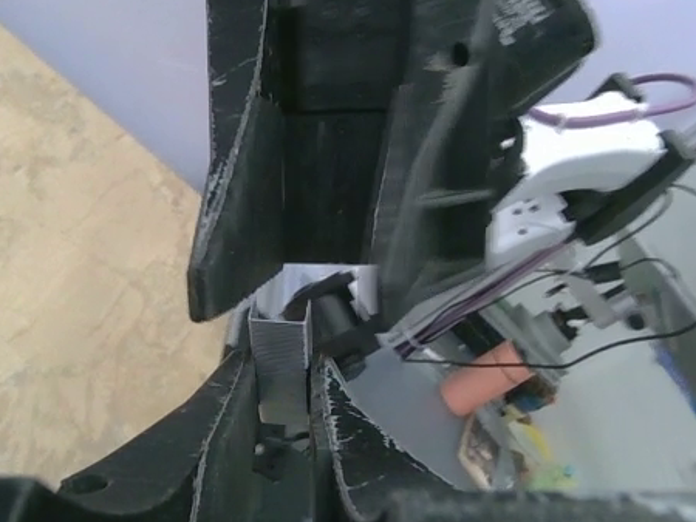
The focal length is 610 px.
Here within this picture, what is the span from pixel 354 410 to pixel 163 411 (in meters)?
0.428

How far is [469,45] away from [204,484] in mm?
132

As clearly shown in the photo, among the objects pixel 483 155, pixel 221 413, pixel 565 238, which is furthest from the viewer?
pixel 565 238

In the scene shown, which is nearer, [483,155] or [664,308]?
[483,155]

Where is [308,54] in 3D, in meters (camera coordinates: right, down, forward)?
(-0.013, -0.066, 0.193)

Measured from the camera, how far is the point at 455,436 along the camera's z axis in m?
0.897

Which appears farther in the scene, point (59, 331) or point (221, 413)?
point (59, 331)

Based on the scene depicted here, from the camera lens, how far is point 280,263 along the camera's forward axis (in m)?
0.203

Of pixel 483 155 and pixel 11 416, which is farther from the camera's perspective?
pixel 11 416

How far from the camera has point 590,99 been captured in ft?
1.590

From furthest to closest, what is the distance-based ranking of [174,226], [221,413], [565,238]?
[174,226] → [565,238] → [221,413]

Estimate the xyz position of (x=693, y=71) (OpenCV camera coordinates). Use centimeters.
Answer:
(40.7, -22.3, 73.0)

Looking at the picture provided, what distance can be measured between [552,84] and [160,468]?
0.254m

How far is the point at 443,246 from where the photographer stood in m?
0.183

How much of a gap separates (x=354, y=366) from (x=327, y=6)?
38.3 centimetres

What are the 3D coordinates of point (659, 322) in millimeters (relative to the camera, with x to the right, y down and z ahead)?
(436, 86, 862)

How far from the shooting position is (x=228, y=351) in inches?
23.77

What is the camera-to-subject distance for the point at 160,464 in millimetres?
79

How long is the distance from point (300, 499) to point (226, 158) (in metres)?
0.461

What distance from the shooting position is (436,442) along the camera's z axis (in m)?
0.841

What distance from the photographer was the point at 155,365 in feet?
1.696

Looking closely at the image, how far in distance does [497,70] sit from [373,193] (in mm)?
53

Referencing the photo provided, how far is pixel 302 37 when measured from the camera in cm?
19.3
